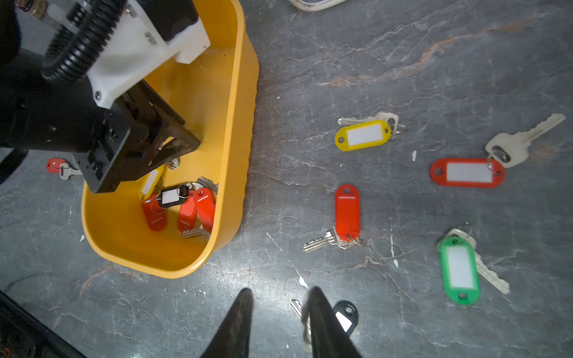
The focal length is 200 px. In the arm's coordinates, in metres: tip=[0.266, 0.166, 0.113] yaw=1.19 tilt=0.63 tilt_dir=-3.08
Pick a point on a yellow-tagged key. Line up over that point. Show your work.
Yellow-tagged key: at (367, 134)
Going straight down, the gripper lands at: (315, 244)
Offset right in the image ≈ 0.050 m
Offset up in the image ≈ 0.098 m
Image right, in the arm's axes = (cos(yaw), sin(yaw)) = (cos(1.19), sin(1.19)) = (0.372, 0.928)
Image up, in the arm's axes = (-sin(yaw), cos(yaw)) = (-0.928, 0.372)
Move = offset right * image right + offset up * image up = 0.050 * (0.372, 0.928) + 0.098 * (-0.928, 0.372) = (-0.072, 0.083) m
Target = tip + move = (0.266, 0.166) + (-0.072, 0.083) = (0.194, 0.249) m
Distance to move = sqrt((-0.072)^2 + 0.083^2) = 0.110 m
Lined up before the move (within 0.02 m)? 0.110 >= 0.02, so no
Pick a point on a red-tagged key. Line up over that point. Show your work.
Red-tagged key: at (347, 195)
Going straight down, the gripper lands at: (315, 244)
Offset right in the image ≈ 0.031 m
Offset up in the image ≈ 0.045 m
Image right, in the arm's axes = (cos(yaw), sin(yaw)) = (cos(1.19), sin(1.19)) = (0.372, 0.928)
Image up, in the arm's axes = (-sin(yaw), cos(yaw)) = (-0.928, 0.372)
Move = offset right * image right + offset up * image up = 0.031 * (0.372, 0.928) + 0.045 * (-0.928, 0.372) = (-0.030, 0.046) m
Target = tip + move = (0.266, 0.166) + (-0.030, 0.046) = (0.236, 0.212) m
Distance to move = sqrt((-0.030)^2 + 0.046^2) = 0.055 m
Lined up before the move (within 0.02 m)? 0.055 >= 0.02, so no
